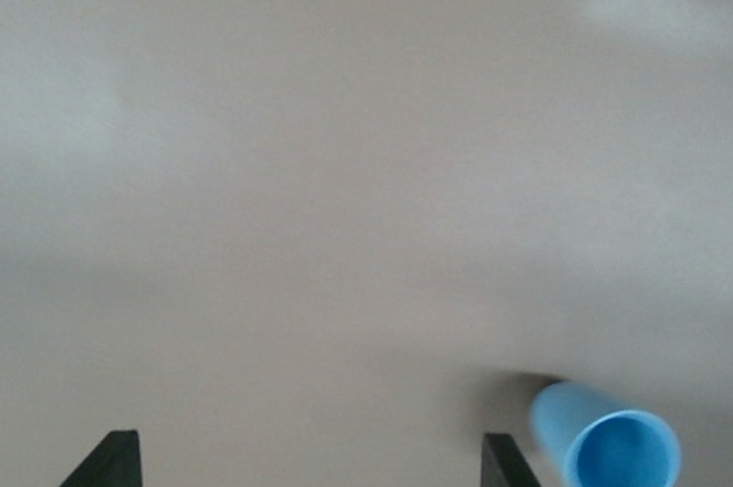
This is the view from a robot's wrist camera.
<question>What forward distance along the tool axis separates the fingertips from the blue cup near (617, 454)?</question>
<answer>About 27.9 cm, forward only.</answer>
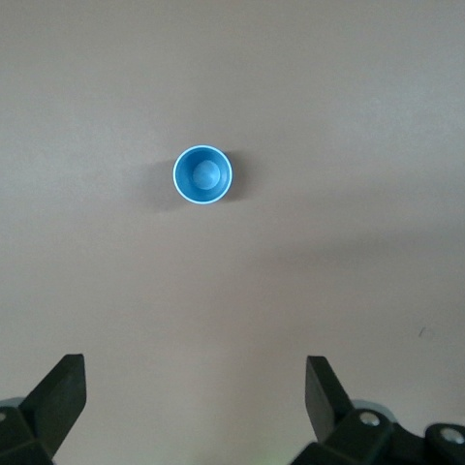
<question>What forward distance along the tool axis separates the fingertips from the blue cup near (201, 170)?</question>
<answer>About 42.5 cm, forward only.</answer>
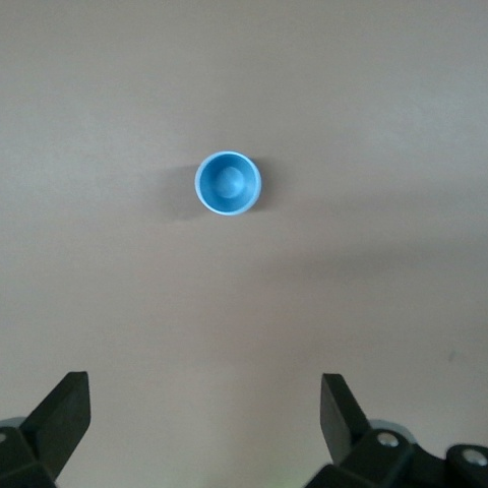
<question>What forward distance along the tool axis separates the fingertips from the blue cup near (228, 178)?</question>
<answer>About 41.1 cm, forward only.</answer>
